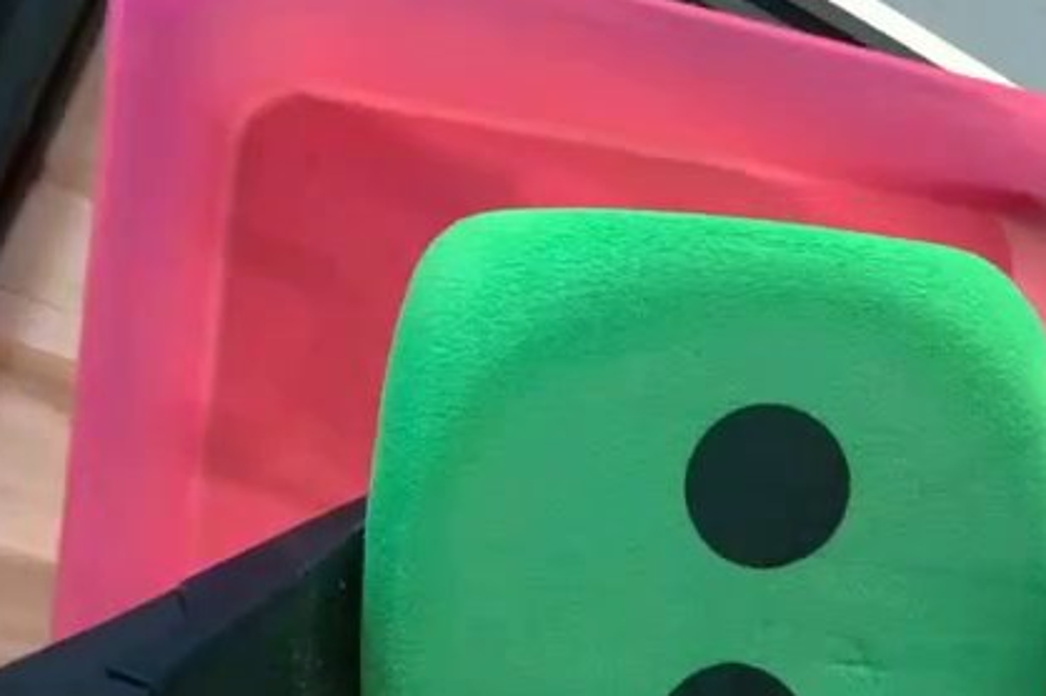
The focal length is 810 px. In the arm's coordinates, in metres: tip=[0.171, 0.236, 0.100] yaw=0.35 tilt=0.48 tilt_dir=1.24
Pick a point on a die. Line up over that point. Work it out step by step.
Die: at (719, 579)
Where the gripper would land: (707, 517)
Offset right in the image ≈ -0.010 m
Offset up in the image ≈ -0.002 m
Image right, in the arm's axes = (cos(yaw), sin(yaw)) = (cos(0.35), sin(0.35)) = (0.939, 0.343)
Image up, in the arm's axes = (-sin(yaw), cos(yaw)) = (-0.343, 0.939)
Move = offset right × image right + offset up × image up = -0.010 × (0.939, 0.343) + (-0.002) × (-0.343, 0.939) = (-0.009, -0.005) m
Target = tip + move = (0.171, 0.236) + (-0.009, -0.005) = (0.162, 0.231) m
Distance to move = √((-0.009)² + (-0.005)²) = 0.010 m
Lined up before the move (within 0.02 m)? 0.010 < 0.02, so yes
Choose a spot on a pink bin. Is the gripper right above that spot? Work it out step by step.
Pink bin: at (203, 219)
Where the gripper would land: (707, 517)
Offset right in the image ≈ -0.081 m
Offset up in the image ≈ 0.058 m
Image right, in the arm's axes = (cos(yaw), sin(yaw)) = (cos(0.35), sin(0.35)) = (0.939, 0.343)
Image up, in the arm's axes = (-sin(yaw), cos(yaw)) = (-0.343, 0.939)
Move = offset right × image right + offset up × image up = -0.081 × (0.939, 0.343) + 0.058 × (-0.343, 0.939) = (-0.096, 0.027) m
Target = tip + move = (0.171, 0.236) + (-0.096, 0.027) = (0.075, 0.263) m
Distance to move = √((-0.096)² + 0.027²) = 0.100 m
Lined up (within 0.02 m)? 0.100 ≥ 0.02, so no
